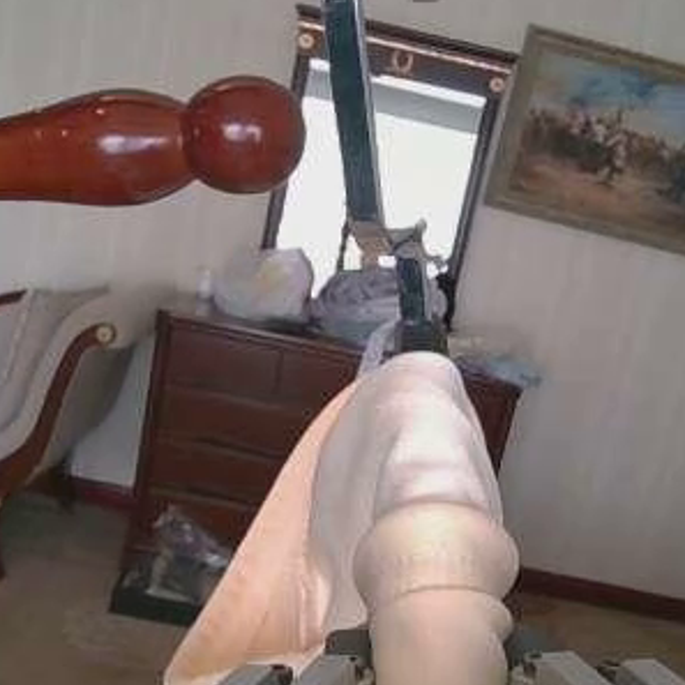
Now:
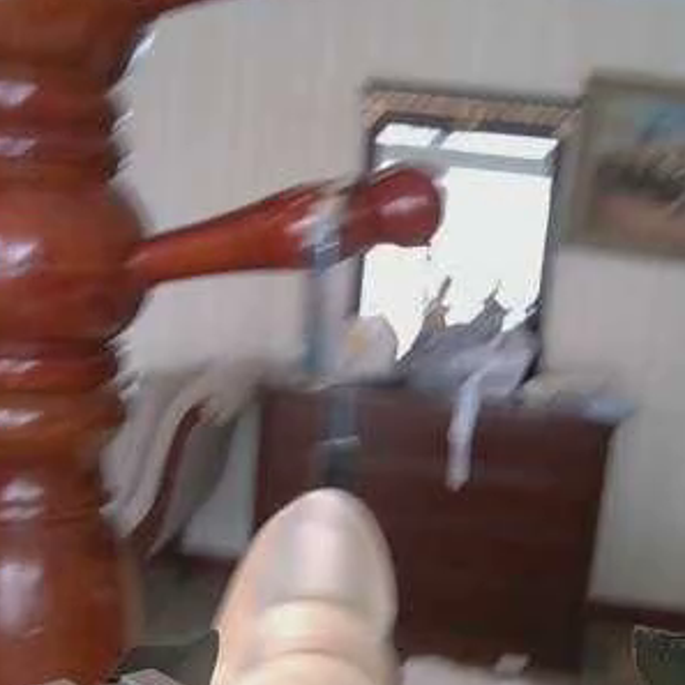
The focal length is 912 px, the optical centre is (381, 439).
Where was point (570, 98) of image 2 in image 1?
[505, 53]
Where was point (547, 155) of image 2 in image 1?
[476, 110]
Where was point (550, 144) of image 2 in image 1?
[479, 99]
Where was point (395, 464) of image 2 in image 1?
[294, 411]
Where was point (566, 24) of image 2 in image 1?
out of view
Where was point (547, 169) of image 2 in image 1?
[475, 125]
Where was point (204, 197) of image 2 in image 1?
hidden
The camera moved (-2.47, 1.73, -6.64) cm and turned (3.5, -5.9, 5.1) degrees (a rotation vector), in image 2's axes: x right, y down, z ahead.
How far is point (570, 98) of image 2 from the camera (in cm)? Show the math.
Same point in image 1: (505, 53)
Lens distortion: small
Without the rotation = (505, 53) rotated by (-3.5, 5.9, -5.1) degrees = (566, 98)
Parallax in x = 566 − 570 = -4 px, too small to triangulate
Depth by eye ≈ 318.4 cm
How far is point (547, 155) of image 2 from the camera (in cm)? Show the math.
Same point in image 1: (476, 110)
Lens distortion: small
Without the rotation = (476, 110) rotated by (-3.5, 5.9, -5.1) degrees = (542, 156)
Parallax in x = 542 − 547 = -5 px, too small to triangulate
Depth by eye ≈ 320.6 cm
